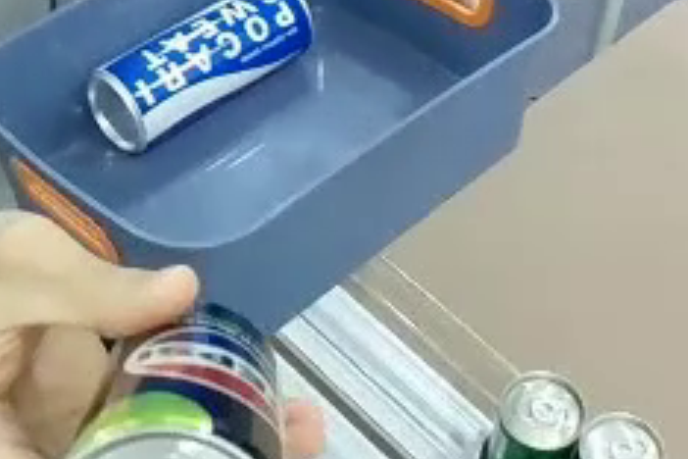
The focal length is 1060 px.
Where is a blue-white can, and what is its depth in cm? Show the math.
Location: (204, 60)
Endpoints: (178, 25), (222, 98)
Size in pixels = sqrt((222 - 178)**2 + (98 - 25)**2) = 85 px
True size ~ 4.9 cm
Distance from the camera = focal length * true size / size in pixels = 1060 * 4.9 / 85 = 61.1 cm
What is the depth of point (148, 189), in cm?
57.9
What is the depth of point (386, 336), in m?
0.796
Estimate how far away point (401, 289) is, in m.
0.828
